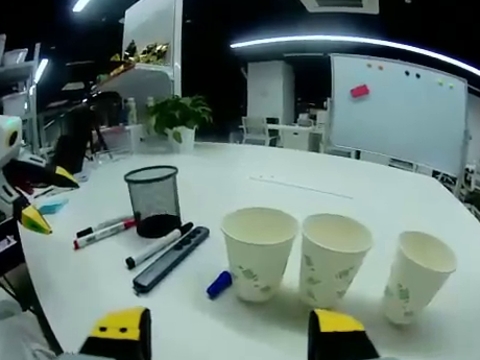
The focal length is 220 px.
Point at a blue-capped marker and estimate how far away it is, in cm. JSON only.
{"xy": [223, 282], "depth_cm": 23.2}
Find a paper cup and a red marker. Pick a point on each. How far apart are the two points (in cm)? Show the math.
Paper cup: pixel (260, 235), depth: about 23.9 cm
Red marker: pixel (100, 235), depth: about 32.2 cm
Difference across the image: about 25.3 cm
Depth difference = 32.2 - 23.9 = 8.3 cm
Total distance = sqrt(difference across the image^2 + depth difference^2) = sqrt(25.3^2 + 8.3^2) = 26.6 cm
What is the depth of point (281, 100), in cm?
500.9
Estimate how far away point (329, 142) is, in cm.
120.5
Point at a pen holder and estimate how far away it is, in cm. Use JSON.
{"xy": [153, 190], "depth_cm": 30.6}
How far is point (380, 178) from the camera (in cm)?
66.2
